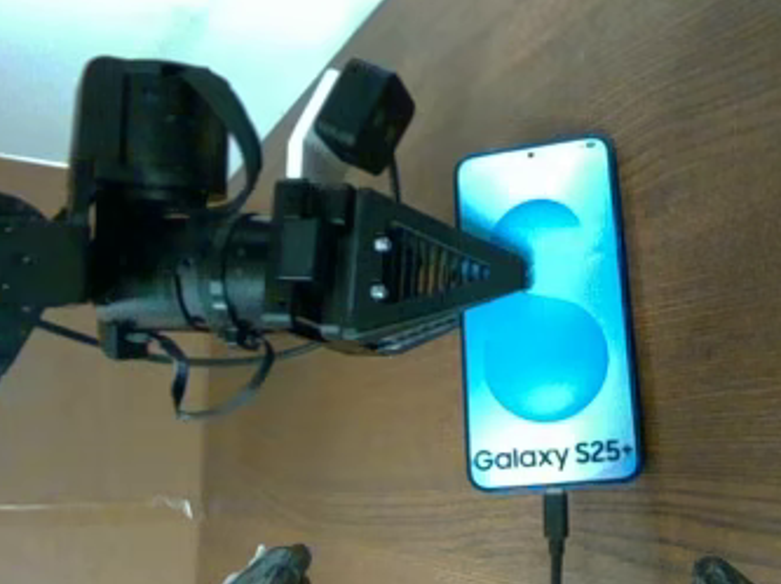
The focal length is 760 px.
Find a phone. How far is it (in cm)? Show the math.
Location: (547, 338)
Edge pixels: (531, 145), (556, 484)
Size in the image = √((556 − 531)² + (484 − 145)²) = 340 px
Actual size ≈ 15.6 cm
Distance from the camera = focal length × actual size ÷ size in the image = 760 × 15.6 ÷ 340 = 34.9 cm
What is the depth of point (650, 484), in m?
0.319
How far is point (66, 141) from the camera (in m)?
0.894
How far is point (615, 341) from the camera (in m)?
0.332
